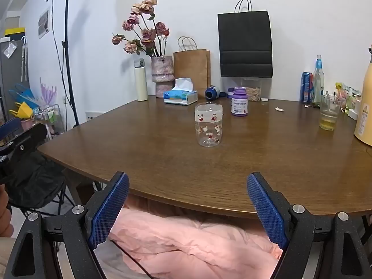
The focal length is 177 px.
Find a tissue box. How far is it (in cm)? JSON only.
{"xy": [180, 96], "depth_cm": 80.0}
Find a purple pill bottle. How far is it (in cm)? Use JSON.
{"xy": [239, 102], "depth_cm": 60.5}
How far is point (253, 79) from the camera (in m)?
0.801
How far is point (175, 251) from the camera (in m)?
0.233
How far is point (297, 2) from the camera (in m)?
0.631
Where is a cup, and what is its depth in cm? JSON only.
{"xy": [209, 125], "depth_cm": 39.5}
